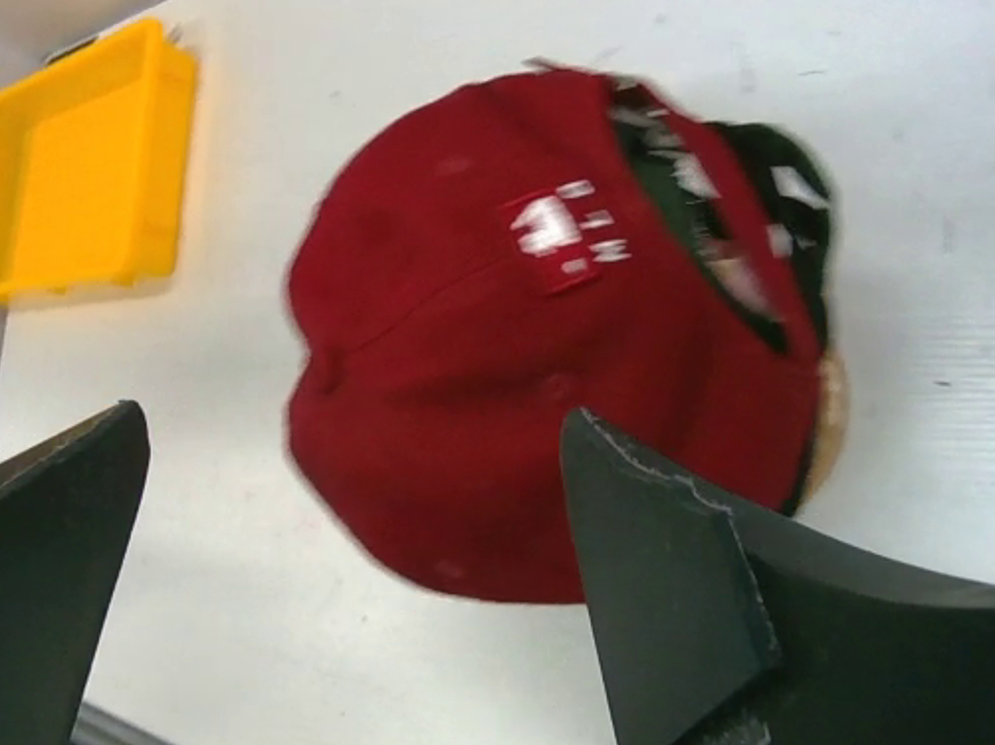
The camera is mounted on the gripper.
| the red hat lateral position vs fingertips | 35 mm right |
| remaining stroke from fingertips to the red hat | 64 mm |
